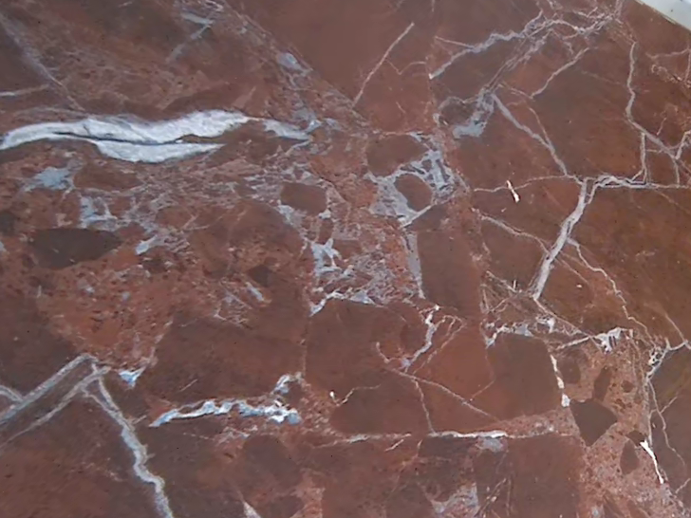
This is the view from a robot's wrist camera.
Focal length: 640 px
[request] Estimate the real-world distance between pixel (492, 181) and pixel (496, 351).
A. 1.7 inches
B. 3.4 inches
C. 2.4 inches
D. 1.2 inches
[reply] B
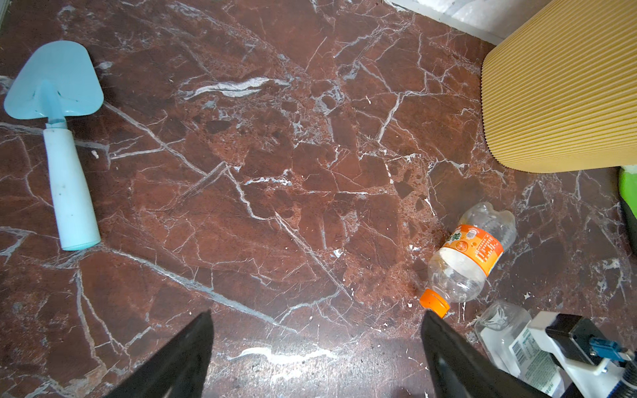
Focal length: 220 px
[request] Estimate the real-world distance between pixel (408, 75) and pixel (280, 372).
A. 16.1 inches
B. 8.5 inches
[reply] A
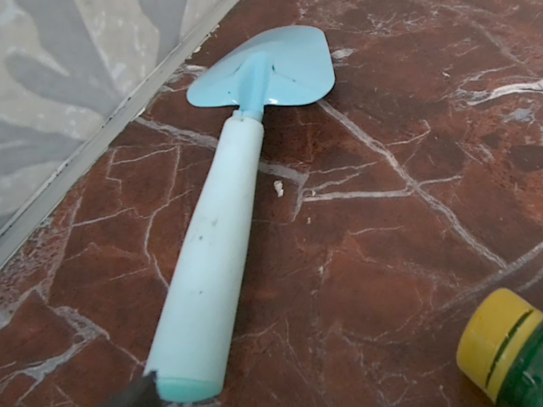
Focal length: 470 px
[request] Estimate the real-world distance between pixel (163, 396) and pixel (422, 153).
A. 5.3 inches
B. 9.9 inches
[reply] A
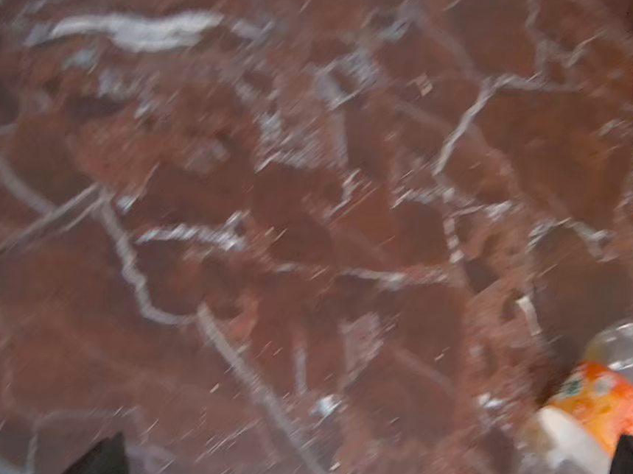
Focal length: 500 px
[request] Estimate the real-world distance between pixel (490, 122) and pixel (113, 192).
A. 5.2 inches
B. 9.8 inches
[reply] B
